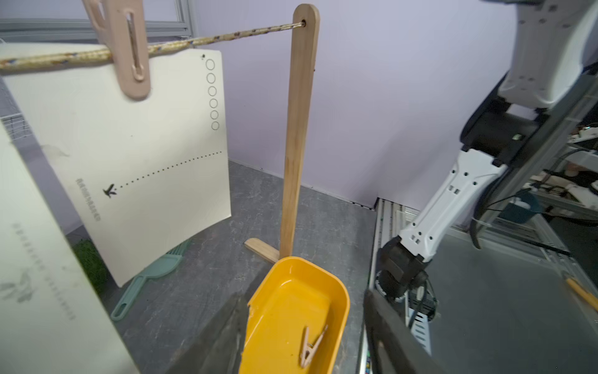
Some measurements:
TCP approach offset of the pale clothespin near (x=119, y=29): 6 centimetres
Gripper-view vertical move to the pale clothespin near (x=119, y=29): Up
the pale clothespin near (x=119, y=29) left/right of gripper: Left
